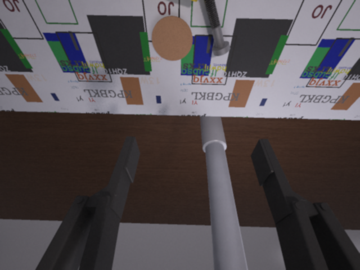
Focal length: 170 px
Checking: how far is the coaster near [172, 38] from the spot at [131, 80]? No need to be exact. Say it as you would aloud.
Sixteen centimetres.
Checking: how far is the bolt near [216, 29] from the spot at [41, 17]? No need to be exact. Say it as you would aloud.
Thirty-seven centimetres.
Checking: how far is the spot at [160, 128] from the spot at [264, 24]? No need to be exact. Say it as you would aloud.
One hundred thirty-seven centimetres.
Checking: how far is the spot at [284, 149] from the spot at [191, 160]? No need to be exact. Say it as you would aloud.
One hundred three centimetres.
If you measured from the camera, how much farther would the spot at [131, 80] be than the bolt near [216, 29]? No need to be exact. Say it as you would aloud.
Twelve centimetres.
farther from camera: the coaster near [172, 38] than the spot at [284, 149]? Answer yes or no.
No.
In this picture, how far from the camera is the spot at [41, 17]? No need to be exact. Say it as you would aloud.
Thirty-six centimetres.
